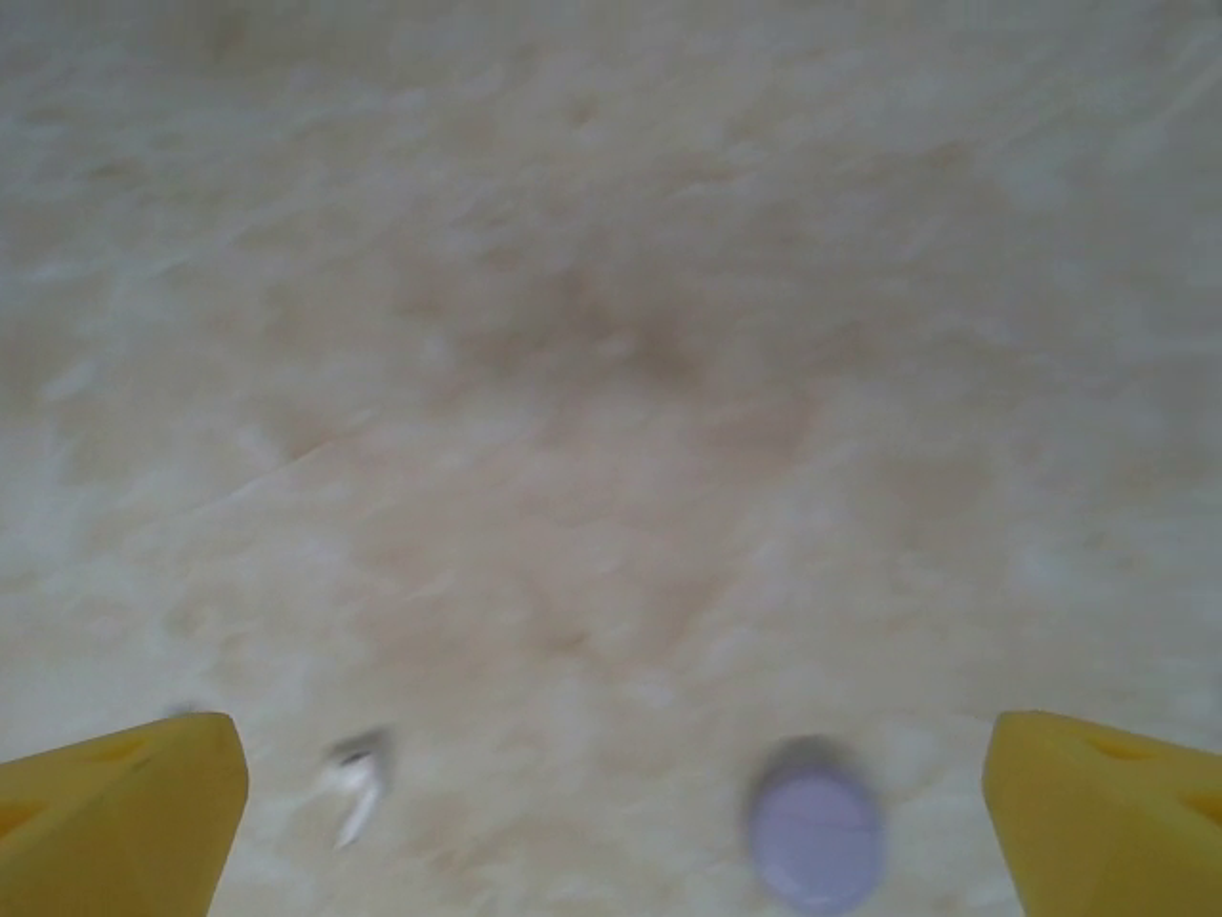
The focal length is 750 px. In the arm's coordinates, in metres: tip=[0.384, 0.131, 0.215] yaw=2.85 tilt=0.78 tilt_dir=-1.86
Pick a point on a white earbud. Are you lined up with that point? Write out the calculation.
White earbud: at (358, 784)
Going straight down, the gripper lands at: (608, 730)
Gap right in the image ≈ -0.090 m
Gap up in the image ≈ -0.019 m
Image right, in the arm's axes = (cos(yaw), sin(yaw)) = (cos(2.85), sin(2.85)) = (-0.958, 0.287)
Image up, in the arm's axes = (-sin(yaw), cos(yaw)) = (-0.287, -0.958)
Move = gap right · image right + gap up · image up = -0.090 · (-0.958, 0.287) + (-0.019) · (-0.287, -0.958) = (0.092, -0.008) m
Target = tip + move = (0.384, 0.131) + (0.092, -0.008) = (0.476, 0.123) m
Length of the move = √(0.092² + (-0.008)²) = 0.092 m
Lined up (within 0.02 m)? 0.092 ≥ 0.02, so no
